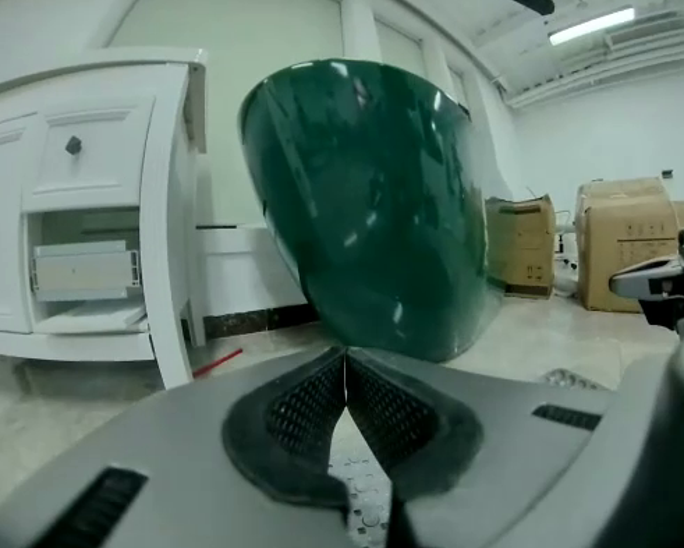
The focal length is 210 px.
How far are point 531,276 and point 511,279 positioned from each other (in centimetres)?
11.3

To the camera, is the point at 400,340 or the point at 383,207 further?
the point at 400,340

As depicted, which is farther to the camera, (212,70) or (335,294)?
(212,70)

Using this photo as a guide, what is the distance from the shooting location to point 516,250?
38.73 inches

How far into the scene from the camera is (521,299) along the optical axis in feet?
3.158

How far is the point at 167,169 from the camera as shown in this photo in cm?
28.9

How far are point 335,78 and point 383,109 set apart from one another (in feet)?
0.328

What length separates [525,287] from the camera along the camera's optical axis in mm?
970

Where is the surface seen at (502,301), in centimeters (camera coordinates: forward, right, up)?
(96.6, 84.4, -16.9)

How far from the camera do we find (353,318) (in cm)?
52.0

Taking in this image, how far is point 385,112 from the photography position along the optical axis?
288 mm

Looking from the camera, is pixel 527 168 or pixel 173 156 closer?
pixel 173 156

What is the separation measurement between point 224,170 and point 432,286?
38.63 inches

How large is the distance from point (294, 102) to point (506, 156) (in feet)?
11.857

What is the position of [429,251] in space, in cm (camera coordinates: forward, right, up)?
(40.9, 17.9, 4.3)

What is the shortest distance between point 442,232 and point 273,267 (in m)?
0.676

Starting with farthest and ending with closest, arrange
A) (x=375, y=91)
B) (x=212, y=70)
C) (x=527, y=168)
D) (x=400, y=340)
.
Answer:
(x=527, y=168) → (x=212, y=70) → (x=400, y=340) → (x=375, y=91)

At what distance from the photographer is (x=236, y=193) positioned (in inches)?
35.28

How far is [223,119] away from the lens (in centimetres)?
75.8

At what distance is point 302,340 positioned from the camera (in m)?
0.771

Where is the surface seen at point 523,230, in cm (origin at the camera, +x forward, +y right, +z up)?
(93.4, 100.1, 21.1)

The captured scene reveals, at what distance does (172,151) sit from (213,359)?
2.004ft

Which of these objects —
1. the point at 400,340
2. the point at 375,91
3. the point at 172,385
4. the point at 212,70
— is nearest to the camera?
the point at 375,91
